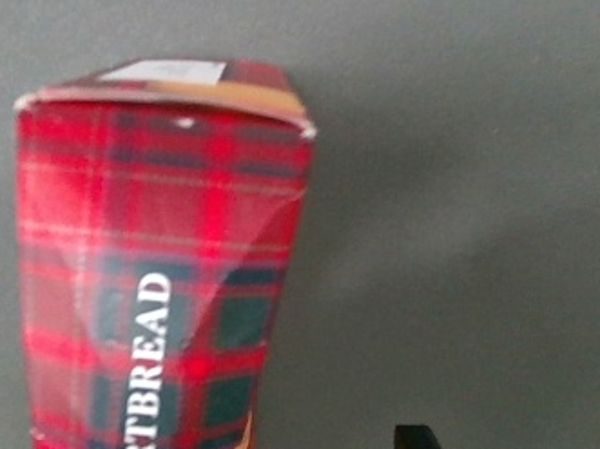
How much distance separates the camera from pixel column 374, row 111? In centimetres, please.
Maybe 19.8 cm.
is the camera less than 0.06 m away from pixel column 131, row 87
no
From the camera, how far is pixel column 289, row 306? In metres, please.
Depth: 0.211 m.
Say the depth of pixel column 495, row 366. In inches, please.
Depth: 8.8 in.
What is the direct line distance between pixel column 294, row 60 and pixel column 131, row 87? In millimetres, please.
Best guess: 95 mm.
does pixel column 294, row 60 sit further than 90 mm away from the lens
yes
